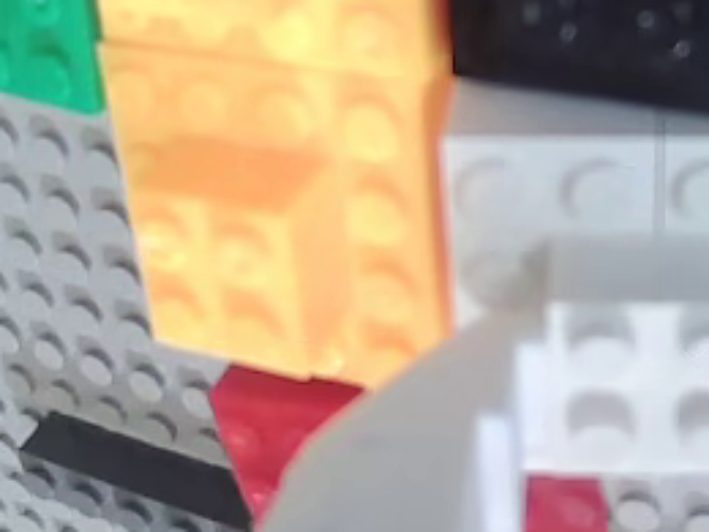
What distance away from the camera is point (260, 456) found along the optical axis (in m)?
0.15

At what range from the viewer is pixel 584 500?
159 millimetres

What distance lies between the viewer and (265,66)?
126 millimetres

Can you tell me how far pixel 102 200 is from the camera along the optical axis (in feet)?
0.58

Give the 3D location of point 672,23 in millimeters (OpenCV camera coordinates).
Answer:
(22, -17, 99)

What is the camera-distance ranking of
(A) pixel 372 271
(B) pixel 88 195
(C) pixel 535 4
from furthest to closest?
(B) pixel 88 195 → (A) pixel 372 271 → (C) pixel 535 4

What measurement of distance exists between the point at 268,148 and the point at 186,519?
0.08 metres

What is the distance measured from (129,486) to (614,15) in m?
0.11

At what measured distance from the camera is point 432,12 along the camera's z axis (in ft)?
0.38

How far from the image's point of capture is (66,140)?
0.575ft

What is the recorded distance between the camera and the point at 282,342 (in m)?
0.13

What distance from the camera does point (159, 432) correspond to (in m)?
0.20

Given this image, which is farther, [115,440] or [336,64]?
[115,440]

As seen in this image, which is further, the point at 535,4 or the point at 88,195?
the point at 88,195

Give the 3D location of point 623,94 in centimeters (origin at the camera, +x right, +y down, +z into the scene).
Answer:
(2.0, -1.3, 11.0)

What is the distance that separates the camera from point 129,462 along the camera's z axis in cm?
19.7

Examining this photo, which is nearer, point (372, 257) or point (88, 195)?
point (372, 257)

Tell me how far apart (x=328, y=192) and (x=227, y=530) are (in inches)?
2.90

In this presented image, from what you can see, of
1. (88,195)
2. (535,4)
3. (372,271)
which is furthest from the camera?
(88,195)

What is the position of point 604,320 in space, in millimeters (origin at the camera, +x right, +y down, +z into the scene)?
(18, 4, 106)

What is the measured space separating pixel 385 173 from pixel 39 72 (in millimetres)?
37
